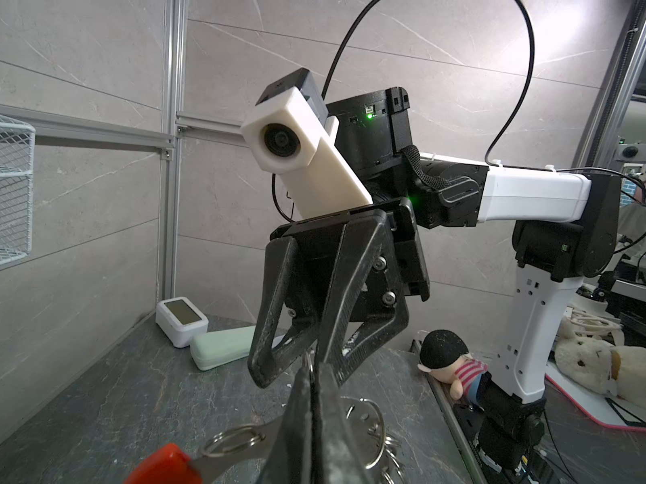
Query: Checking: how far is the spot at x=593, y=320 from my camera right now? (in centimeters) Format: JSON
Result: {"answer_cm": 89.9}
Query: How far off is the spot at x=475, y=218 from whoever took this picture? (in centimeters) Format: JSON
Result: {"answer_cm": 27.9}
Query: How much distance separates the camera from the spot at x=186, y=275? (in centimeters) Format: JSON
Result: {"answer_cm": 77.3}
